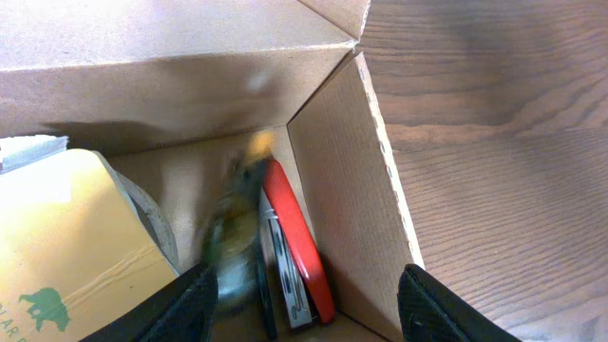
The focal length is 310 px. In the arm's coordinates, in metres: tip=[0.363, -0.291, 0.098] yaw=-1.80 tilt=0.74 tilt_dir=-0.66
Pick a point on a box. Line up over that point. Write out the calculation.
Box: at (155, 79)
Going straight down, the gripper lands at: (249, 259)
Offset right in the picture ≈ -0.049 m
Offset up in the picture ≈ 0.066 m
Picture right, in the arm's axes = (cos(yaw), sin(yaw)) = (cos(-1.80), sin(-1.80)) = (-0.227, -0.974)
Picture up, in the arm's axes = (-sin(yaw), cos(yaw)) = (0.974, -0.227)
Move = offset right * picture right + offset up * picture up = -0.049 * (-0.227, -0.974) + 0.066 * (0.974, -0.227) = (0.075, 0.033) m
Target = tip + move = (0.363, -0.291) + (0.075, 0.033) = (0.438, -0.258) m
Distance to move = sqrt(0.075^2 + 0.033^2) = 0.082 m
Already lined up (within 0.02 m)? 0.082 >= 0.02, so no
